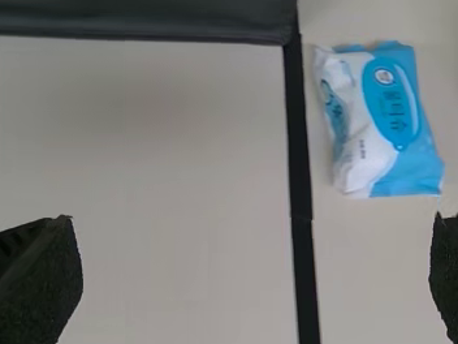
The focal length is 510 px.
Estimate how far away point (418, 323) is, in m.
0.409
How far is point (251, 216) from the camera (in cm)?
41.7
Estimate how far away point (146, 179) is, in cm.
41.3
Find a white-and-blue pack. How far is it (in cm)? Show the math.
Position in the image: (385, 157)
Endpoints: (367, 49), (392, 194)
Size in the image = sqrt((392 - 367)^2 + (194 - 49)^2) = 147 px
Actual size ≈ 12.3 cm
Depth = focal length * actual size / size in the image = 510 * 12.3 / 147 = 42.7 cm
